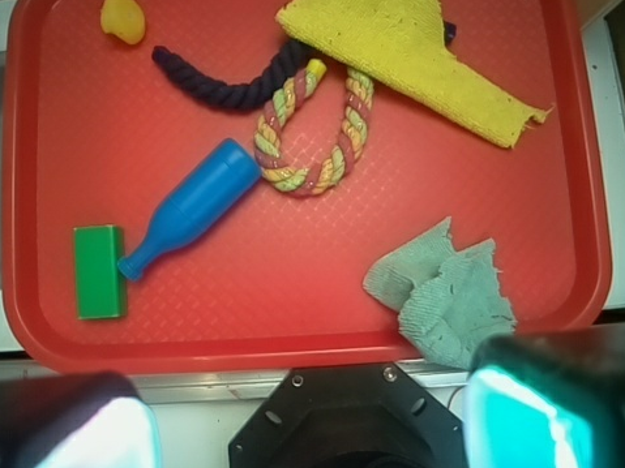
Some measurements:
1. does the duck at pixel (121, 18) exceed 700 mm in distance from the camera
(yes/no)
No.
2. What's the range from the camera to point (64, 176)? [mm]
297 mm.
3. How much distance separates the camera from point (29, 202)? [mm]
288 mm.
